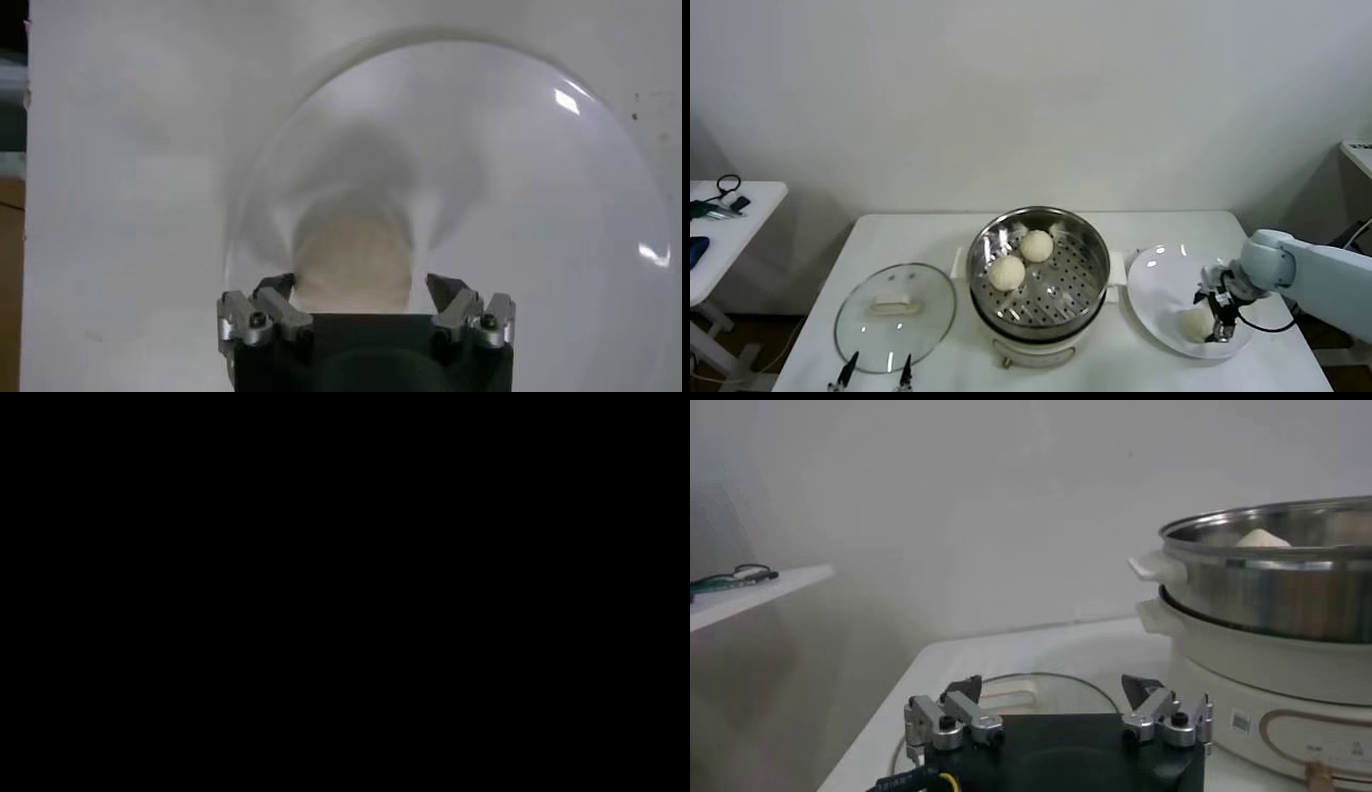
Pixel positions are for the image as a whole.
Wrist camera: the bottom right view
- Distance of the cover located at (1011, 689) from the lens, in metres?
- Depth: 0.439 metres.
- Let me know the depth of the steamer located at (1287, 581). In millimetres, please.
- 267 millimetres or so.
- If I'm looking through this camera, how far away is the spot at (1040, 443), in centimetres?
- Around 65.3 centimetres.
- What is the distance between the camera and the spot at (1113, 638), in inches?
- Depth: 26.0 inches.
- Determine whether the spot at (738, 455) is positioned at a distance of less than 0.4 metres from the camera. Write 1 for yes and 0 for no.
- 0
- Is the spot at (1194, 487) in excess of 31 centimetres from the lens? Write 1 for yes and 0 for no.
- 1
